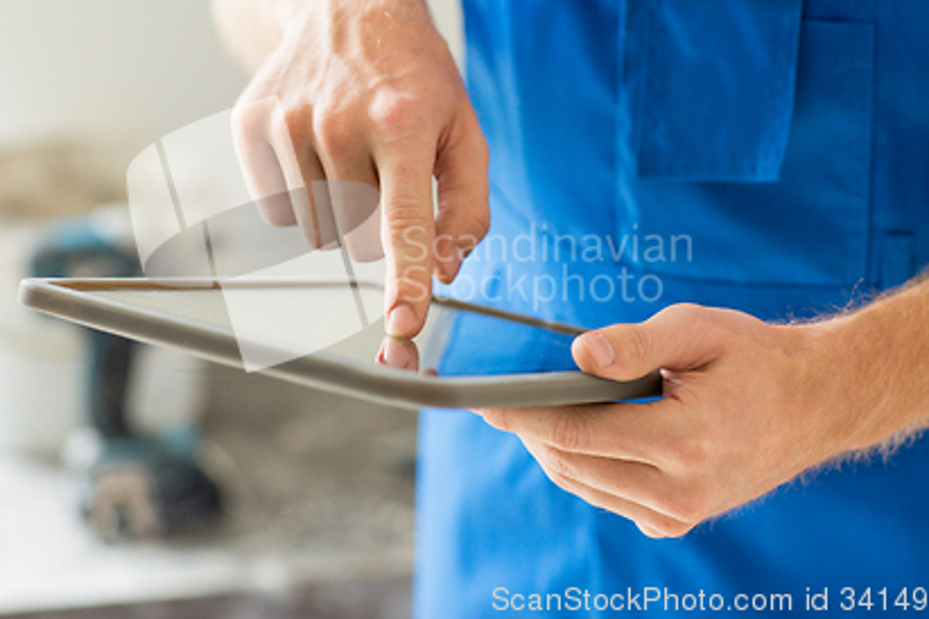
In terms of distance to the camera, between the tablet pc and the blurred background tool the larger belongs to the blurred background tool.
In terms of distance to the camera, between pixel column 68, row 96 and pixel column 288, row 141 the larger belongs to pixel column 68, row 96.
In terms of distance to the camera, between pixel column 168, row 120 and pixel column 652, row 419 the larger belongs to pixel column 168, row 120.
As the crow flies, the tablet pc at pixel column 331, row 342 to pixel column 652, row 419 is 0.122 m.
